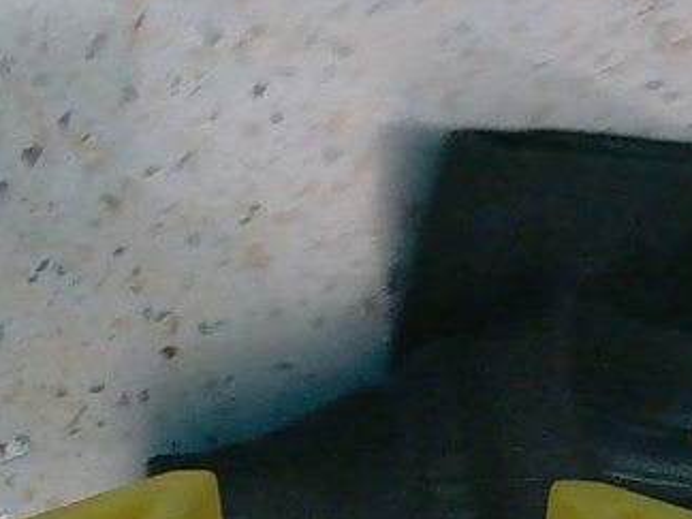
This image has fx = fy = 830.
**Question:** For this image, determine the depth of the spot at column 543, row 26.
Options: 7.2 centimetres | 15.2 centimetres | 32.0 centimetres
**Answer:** 15.2 centimetres

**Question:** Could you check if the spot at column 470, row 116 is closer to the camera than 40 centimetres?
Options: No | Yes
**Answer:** Yes

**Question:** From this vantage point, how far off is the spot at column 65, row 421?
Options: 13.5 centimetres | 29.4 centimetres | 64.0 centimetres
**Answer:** 13.5 centimetres

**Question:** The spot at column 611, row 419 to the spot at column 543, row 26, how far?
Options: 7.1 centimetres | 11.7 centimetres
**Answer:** 7.1 centimetres

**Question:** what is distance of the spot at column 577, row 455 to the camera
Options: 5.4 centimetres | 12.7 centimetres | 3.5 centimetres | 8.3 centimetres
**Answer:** 12.7 centimetres

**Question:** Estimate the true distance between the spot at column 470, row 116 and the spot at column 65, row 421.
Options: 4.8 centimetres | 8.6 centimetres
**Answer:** 8.6 centimetres

